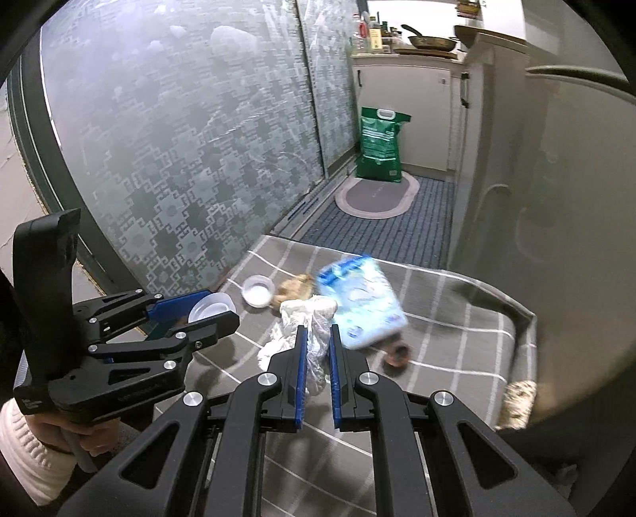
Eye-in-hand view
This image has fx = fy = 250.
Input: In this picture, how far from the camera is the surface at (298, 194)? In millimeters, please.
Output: Its depth is about 970mm.
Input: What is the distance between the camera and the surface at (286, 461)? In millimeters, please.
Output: The camera is 123mm from the surface at (286, 461).
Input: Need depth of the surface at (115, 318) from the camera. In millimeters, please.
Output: The surface at (115, 318) sits about 135mm away.
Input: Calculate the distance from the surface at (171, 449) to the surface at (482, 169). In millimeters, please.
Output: About 565mm.
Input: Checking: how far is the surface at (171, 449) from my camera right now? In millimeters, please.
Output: I'd estimate 43mm.
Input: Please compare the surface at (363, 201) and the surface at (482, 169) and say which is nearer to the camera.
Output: The surface at (482, 169).
